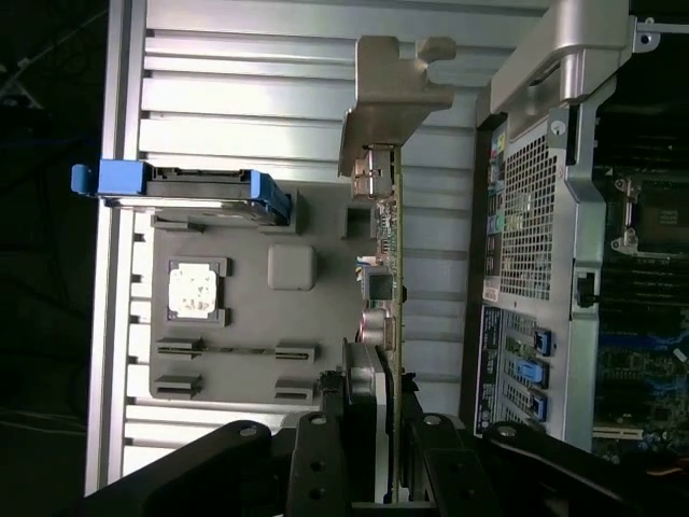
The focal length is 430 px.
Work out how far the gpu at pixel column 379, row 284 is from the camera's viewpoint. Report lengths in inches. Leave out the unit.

5.7

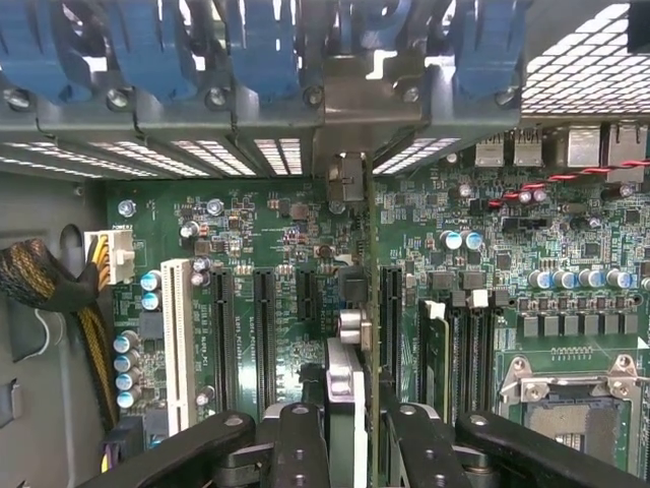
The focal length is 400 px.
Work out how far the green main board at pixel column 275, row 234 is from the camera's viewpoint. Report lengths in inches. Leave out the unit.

7.7

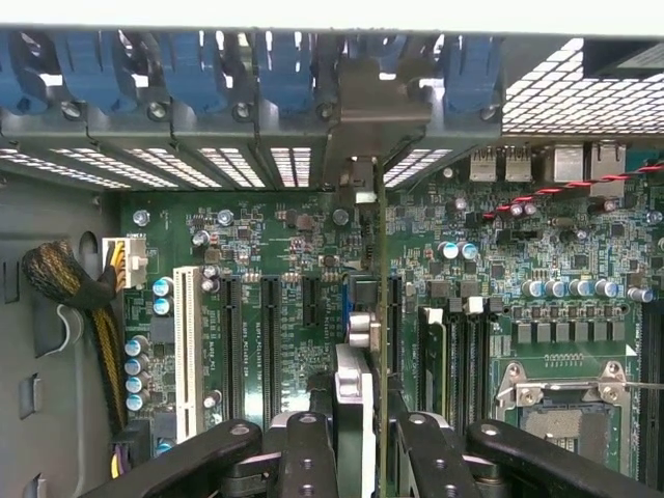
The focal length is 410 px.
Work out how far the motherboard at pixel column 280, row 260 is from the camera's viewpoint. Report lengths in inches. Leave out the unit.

8.3

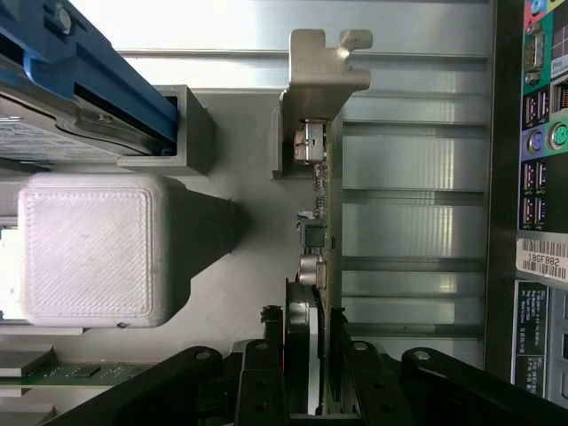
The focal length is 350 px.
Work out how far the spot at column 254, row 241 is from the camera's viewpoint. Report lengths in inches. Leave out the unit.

8.1

